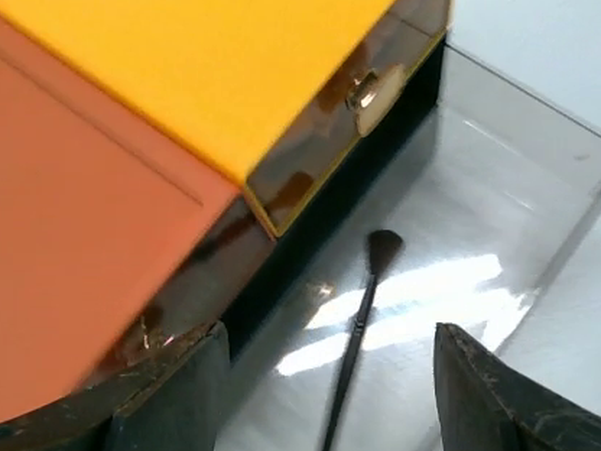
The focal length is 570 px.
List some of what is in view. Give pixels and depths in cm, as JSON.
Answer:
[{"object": "orange-topped box", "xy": [174, 48], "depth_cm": 26.9}, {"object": "thin black-handled brush", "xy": [348, 353], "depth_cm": 43.7}]

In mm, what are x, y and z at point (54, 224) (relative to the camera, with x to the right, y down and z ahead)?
(-104, 0, 250)

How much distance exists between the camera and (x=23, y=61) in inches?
11.12

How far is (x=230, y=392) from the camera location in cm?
41.4

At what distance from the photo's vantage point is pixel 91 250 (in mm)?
242

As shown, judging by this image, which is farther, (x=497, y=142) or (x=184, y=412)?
(x=497, y=142)

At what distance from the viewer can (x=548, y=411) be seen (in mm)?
82

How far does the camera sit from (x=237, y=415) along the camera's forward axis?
43.7 centimetres

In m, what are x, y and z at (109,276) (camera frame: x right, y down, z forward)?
(-0.077, 0.021, 0.236)

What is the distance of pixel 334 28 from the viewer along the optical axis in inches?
10.12

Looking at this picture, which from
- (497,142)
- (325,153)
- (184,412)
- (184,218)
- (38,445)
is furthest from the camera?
(497,142)

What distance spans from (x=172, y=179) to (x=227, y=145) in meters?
0.027

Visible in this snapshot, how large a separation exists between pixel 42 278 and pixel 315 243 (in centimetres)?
19.7

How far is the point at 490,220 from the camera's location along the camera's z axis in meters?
0.453

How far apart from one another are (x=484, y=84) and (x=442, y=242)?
0.494ft

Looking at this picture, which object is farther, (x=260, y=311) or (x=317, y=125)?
(x=260, y=311)

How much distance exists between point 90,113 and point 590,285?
366 millimetres

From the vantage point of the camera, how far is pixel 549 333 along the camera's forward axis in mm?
413
